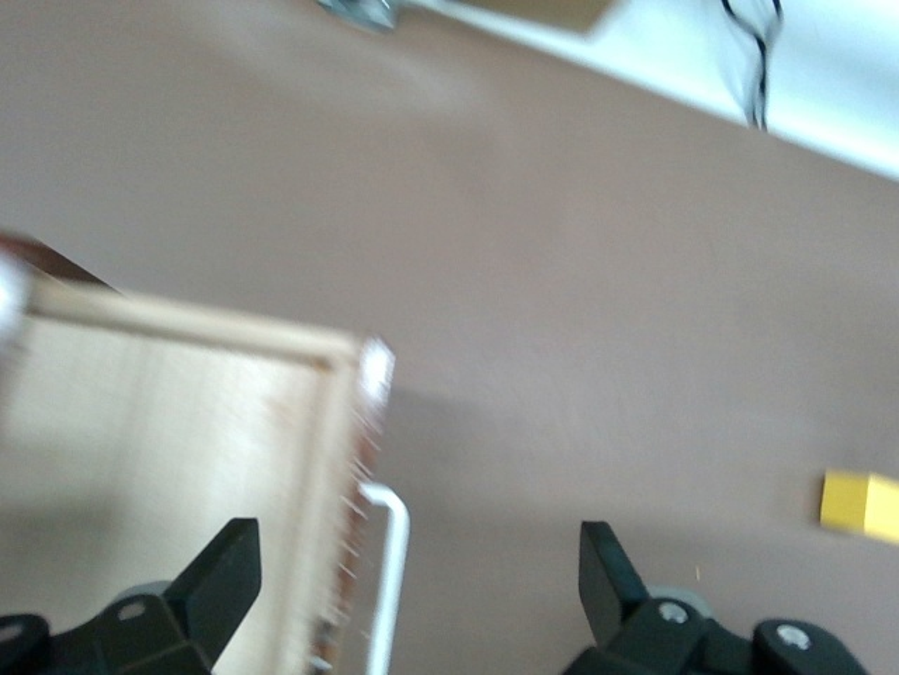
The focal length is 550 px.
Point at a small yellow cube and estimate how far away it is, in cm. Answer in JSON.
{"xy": [860, 502], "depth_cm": 54.3}
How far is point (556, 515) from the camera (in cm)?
49.0
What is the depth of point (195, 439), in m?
0.277
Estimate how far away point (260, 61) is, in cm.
46.8
